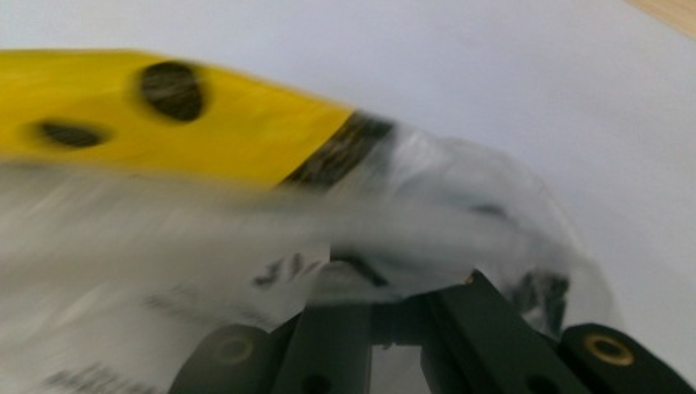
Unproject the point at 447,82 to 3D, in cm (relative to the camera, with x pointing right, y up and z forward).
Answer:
(4.0, 4.6, 14.3)

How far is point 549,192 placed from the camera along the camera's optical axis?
0.12 metres

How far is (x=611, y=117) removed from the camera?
0.433 feet

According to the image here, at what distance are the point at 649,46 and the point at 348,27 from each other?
0.398 ft

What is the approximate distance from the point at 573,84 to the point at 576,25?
30mm

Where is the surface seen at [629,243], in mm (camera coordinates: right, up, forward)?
(92, -15, 116)

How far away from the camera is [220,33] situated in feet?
0.53

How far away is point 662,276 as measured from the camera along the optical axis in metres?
0.11

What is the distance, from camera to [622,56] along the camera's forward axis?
141mm

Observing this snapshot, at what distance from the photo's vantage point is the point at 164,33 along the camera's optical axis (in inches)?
6.45

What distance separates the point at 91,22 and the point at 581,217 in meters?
0.23

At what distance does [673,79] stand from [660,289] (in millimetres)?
82

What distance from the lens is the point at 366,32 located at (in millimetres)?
155

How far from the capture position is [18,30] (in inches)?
6.75

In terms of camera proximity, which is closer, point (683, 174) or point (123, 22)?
point (683, 174)

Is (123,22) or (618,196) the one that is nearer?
(618,196)
